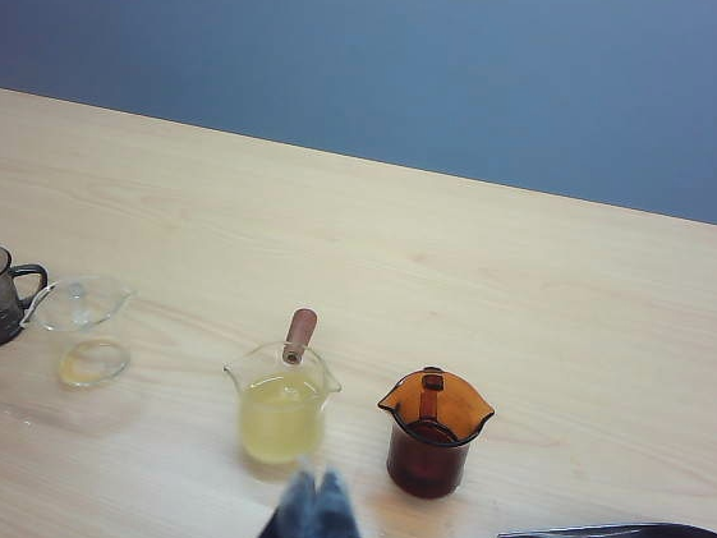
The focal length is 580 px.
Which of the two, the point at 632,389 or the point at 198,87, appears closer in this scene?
the point at 632,389

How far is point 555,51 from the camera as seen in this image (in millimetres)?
678

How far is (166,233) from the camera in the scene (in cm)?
59.5

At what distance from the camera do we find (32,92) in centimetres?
83.8

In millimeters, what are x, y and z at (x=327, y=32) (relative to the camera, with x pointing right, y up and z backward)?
(-38, 291, -712)

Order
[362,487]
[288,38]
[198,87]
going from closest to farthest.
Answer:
[362,487]
[288,38]
[198,87]

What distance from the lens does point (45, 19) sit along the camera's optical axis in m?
0.77

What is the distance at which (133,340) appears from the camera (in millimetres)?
475

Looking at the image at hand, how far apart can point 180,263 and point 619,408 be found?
1.321 ft

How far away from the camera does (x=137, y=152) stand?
724 millimetres

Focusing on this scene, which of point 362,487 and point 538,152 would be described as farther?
point 538,152

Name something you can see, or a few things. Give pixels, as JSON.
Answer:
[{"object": "dark reddish-brown cup", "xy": [435, 433]}]

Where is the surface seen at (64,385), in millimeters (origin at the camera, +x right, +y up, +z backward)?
(-215, -85, -435)

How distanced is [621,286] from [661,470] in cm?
21.4

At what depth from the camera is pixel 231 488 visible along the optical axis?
0.38 meters

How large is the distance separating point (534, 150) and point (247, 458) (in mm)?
541

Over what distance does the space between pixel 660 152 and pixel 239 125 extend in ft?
1.80

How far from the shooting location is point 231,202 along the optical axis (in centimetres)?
65.1
